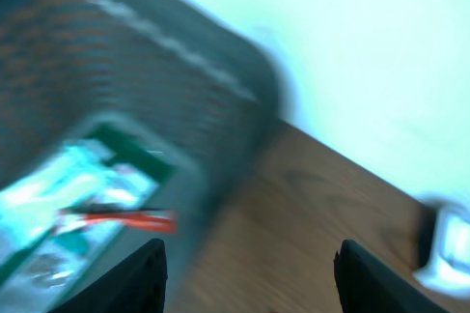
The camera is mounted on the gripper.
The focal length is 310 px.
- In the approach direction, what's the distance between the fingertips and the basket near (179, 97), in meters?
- 0.319 meters.
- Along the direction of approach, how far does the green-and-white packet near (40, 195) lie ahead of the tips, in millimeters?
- 278 millimeters.
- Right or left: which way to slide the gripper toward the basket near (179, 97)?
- Left.
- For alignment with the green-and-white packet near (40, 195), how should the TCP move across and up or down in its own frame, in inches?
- Left 11.2 inches, down 6.9 inches.
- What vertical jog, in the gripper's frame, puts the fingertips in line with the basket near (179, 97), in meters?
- Down 0.050 meters.
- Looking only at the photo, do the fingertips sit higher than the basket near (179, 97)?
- No.
